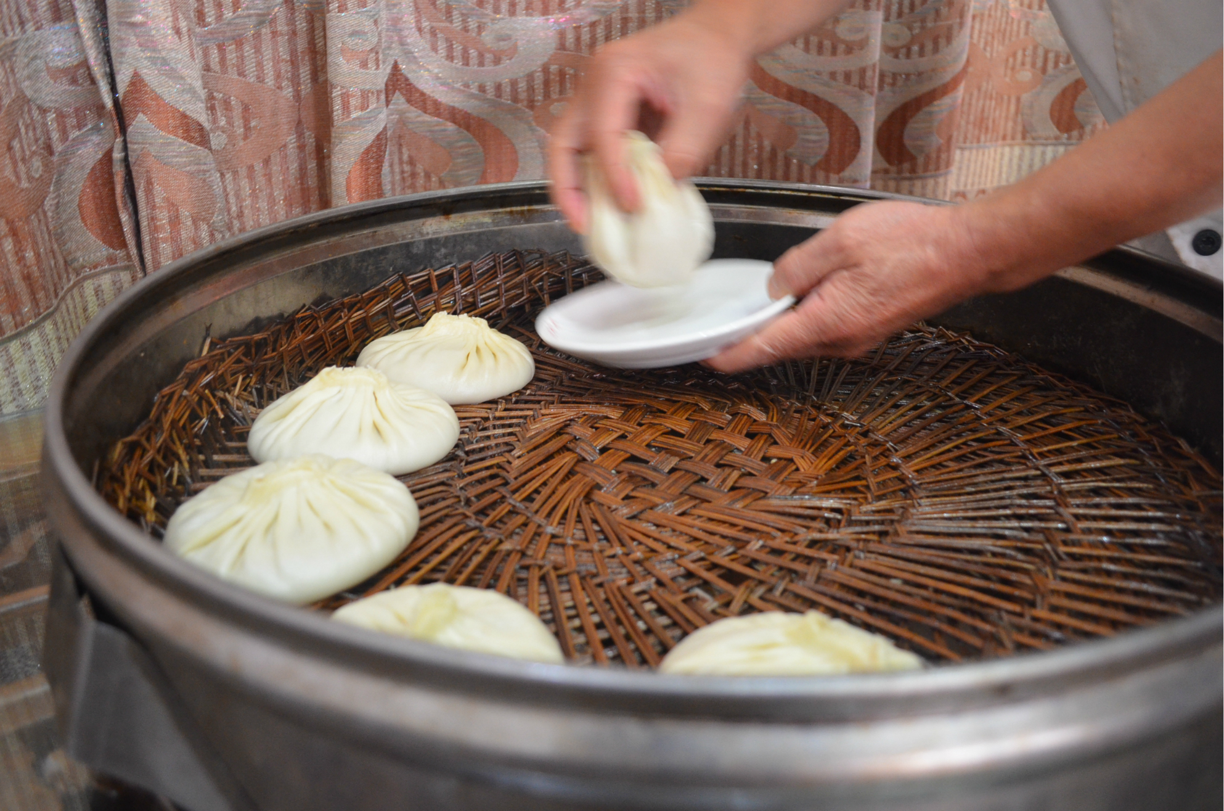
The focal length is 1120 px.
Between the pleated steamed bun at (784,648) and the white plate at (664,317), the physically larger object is the white plate.
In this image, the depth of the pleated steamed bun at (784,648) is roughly 0.382 m.
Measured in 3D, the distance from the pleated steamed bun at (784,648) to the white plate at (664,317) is 0.238 m.
